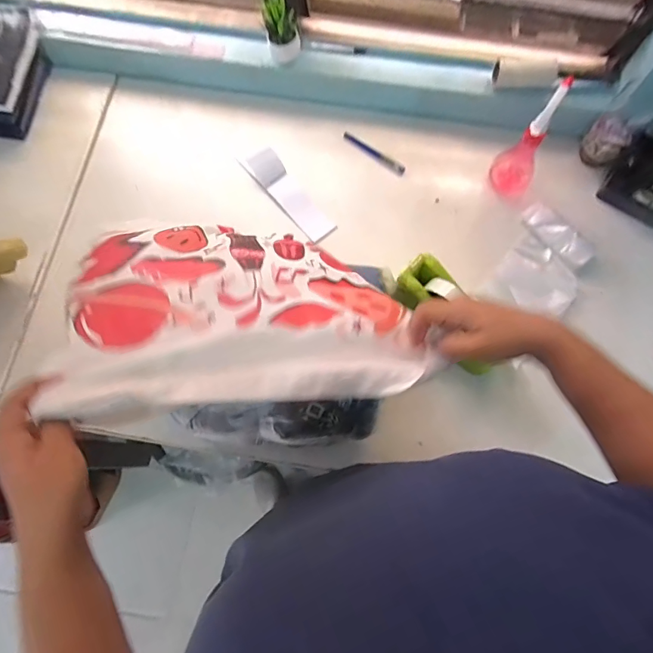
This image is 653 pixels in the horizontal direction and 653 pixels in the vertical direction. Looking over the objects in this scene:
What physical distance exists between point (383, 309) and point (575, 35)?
698mm

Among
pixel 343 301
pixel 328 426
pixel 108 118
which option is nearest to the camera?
pixel 343 301

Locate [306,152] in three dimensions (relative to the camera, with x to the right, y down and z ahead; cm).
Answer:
(-4.0, -32.6, 81.9)

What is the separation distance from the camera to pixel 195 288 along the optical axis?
465mm

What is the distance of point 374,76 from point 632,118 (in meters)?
0.46

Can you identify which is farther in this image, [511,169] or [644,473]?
[511,169]

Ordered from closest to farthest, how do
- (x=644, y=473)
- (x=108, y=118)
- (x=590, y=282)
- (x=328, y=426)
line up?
(x=644, y=473)
(x=328, y=426)
(x=590, y=282)
(x=108, y=118)

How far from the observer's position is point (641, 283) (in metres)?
0.75

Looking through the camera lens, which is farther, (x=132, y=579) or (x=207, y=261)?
(x=132, y=579)

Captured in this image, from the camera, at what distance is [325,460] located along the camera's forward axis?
68.8cm

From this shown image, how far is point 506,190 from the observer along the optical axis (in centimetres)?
79.8

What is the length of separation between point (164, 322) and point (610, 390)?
0.43m

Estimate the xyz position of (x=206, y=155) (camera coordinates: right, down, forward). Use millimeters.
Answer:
(-234, -329, 836)

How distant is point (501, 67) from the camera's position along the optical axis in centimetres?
76.3

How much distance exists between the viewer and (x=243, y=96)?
0.85m

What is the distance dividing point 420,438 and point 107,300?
0.49 meters

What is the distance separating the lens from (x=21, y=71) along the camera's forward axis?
785 millimetres

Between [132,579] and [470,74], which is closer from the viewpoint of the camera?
[470,74]

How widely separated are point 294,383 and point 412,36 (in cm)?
75.9

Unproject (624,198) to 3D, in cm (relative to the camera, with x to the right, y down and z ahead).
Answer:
(52.6, -22.5, 76.8)

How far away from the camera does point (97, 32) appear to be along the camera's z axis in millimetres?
830

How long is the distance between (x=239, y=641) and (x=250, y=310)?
303mm

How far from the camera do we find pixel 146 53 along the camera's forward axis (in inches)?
32.69
